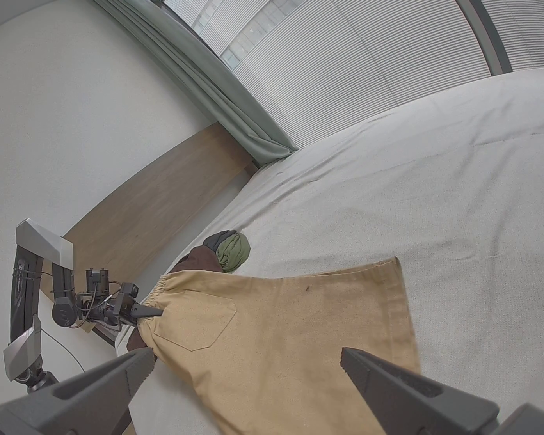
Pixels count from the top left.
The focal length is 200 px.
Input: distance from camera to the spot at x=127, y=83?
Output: 101.7 cm
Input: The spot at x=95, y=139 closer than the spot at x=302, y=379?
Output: nope
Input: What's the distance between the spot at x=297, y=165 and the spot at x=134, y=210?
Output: 84.4 cm
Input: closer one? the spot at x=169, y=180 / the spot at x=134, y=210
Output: the spot at x=134, y=210
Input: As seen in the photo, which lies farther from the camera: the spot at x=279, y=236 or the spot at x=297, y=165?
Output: the spot at x=297, y=165
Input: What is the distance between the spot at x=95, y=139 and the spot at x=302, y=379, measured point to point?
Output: 135.6 cm
